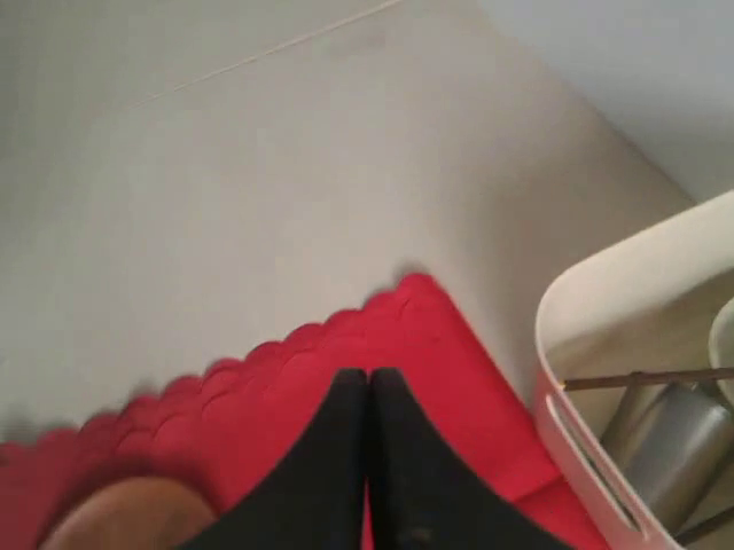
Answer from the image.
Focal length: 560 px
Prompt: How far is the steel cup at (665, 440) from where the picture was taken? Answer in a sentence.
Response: That's 33 centimeters.

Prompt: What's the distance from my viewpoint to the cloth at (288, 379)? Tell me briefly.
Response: About 45 centimeters from the camera.

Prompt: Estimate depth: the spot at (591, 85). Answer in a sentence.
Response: It's roughly 54 centimeters from the lens.

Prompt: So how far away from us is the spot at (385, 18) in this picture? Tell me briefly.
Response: 68 centimeters or so.

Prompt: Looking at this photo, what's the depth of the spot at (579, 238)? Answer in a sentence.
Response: It's 48 centimeters away.

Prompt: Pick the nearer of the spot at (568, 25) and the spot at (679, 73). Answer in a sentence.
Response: The spot at (679, 73) sits closer.

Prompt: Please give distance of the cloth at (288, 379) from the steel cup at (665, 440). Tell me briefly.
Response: 27 centimeters

